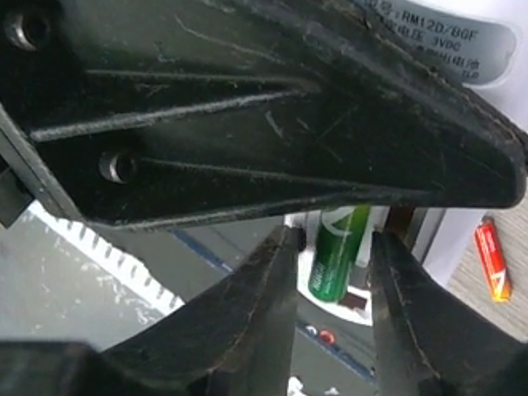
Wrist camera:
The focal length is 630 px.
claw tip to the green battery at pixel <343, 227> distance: 0.018 metres
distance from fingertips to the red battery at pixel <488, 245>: 0.174 metres
